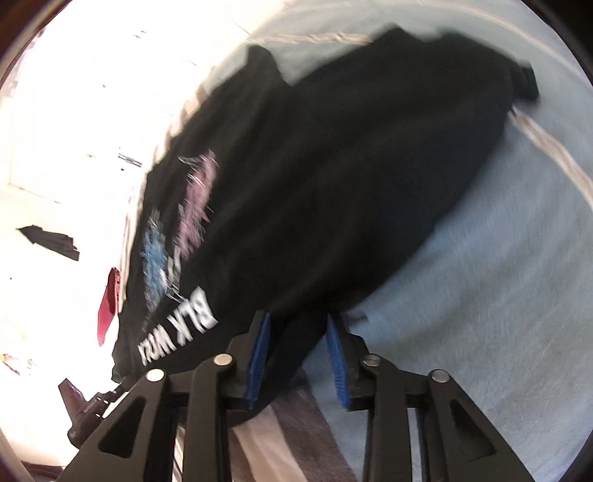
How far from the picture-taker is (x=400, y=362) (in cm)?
10.2

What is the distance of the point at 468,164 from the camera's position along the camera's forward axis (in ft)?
0.29

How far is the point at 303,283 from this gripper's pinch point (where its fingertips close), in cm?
2.4

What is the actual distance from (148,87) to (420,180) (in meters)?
1.68

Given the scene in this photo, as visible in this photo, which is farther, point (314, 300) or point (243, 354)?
point (314, 300)

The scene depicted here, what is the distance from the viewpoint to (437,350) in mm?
93

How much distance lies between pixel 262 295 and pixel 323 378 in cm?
6.4

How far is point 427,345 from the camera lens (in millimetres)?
96

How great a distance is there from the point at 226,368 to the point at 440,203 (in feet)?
0.41

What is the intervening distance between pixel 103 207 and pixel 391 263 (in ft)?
9.19

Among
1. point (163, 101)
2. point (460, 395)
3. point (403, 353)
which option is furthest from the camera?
point (163, 101)

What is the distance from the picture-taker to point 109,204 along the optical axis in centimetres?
181.6

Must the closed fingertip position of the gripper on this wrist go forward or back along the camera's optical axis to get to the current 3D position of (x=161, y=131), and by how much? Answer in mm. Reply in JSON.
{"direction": "forward", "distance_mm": 1083}

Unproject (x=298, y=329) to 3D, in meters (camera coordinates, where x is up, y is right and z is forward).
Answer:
(-0.039, 0.001, 0.118)

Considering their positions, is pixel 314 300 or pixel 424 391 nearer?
pixel 424 391

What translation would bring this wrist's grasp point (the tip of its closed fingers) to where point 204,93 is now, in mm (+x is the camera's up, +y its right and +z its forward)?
(562, -299, 419)

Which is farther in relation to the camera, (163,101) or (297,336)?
(163,101)

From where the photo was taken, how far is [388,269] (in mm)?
114

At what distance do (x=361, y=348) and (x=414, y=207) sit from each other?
7.2cm

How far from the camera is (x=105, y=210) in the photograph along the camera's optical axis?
182.8cm

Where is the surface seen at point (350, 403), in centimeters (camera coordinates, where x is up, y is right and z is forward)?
(-5.0, 1.8, 6.4)

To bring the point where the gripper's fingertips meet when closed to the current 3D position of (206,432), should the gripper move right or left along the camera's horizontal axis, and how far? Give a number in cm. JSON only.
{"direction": "left", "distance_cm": 2.5}

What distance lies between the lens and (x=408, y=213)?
0.10 metres

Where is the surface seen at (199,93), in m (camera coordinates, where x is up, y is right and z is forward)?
(0.572, -0.341, 0.593)

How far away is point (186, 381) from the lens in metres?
0.07

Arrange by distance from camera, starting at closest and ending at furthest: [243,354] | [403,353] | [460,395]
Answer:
[460,395]
[243,354]
[403,353]

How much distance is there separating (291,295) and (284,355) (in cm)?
3.4
